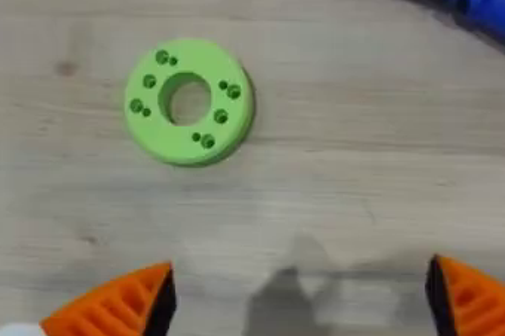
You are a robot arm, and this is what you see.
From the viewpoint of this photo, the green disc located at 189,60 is 38 cm away.
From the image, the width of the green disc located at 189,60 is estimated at 9 cm.
